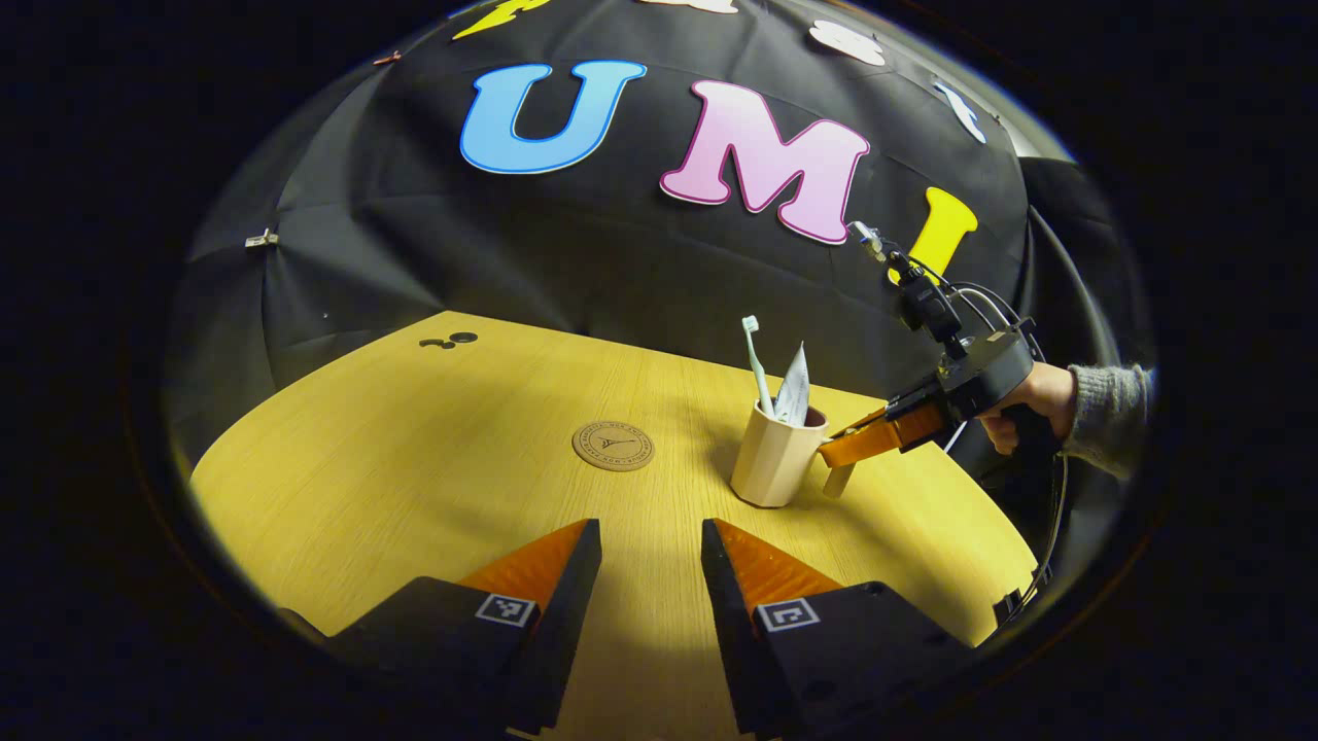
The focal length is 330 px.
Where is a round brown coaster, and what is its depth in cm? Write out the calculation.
Location: (611, 444)
Edge pixels: (573, 446), (653, 446)
Size in pixels = 653 - 573 = 80 px
Physical size ≈ 9.2 cm
Depth = focal length · physical size / size in pixels = 330 · 9.2 / 80 = 37.9 cm
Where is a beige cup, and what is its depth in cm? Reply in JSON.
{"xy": [779, 446], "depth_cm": 28.1}
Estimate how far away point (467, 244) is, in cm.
53.4
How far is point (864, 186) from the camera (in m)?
0.44
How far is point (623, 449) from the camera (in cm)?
35.8
